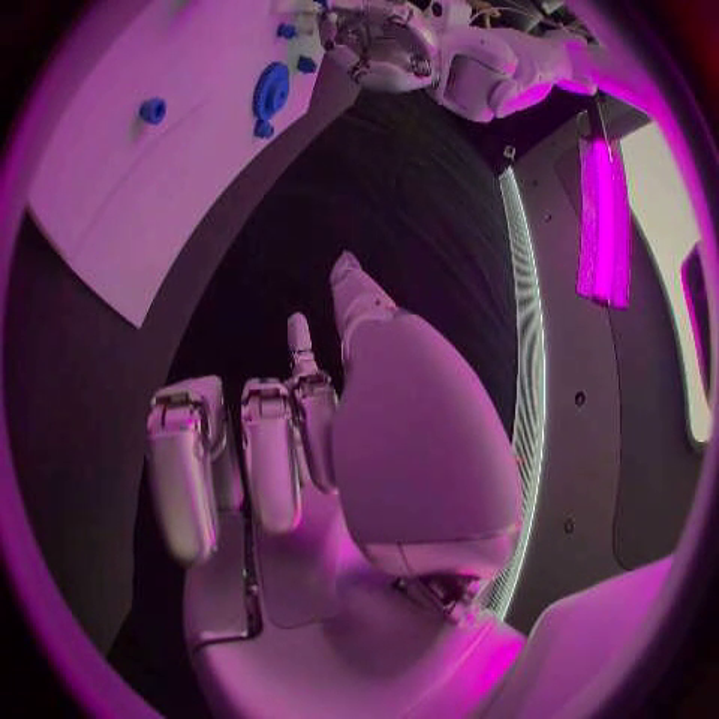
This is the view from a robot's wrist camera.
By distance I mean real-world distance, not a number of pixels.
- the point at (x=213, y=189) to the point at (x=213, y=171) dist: 0.02 m
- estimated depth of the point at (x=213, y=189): 0.17 m
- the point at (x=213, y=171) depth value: 0.16 m
